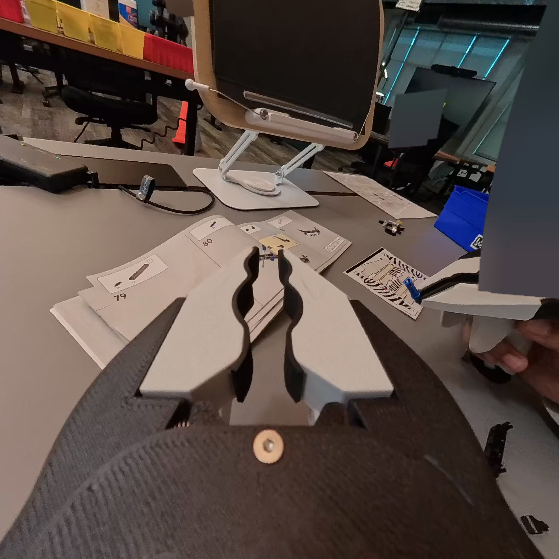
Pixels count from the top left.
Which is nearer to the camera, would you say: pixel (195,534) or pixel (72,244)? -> Pixel (195,534) is closest.
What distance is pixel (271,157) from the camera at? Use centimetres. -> 356.4 cm.
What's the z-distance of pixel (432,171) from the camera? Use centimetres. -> Close to 457.1 cm.
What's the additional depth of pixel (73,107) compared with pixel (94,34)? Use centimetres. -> That's about 37.8 cm.
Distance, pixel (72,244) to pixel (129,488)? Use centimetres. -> Around 27.7 cm.
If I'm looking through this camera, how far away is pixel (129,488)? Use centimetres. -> Around 4.5 cm.
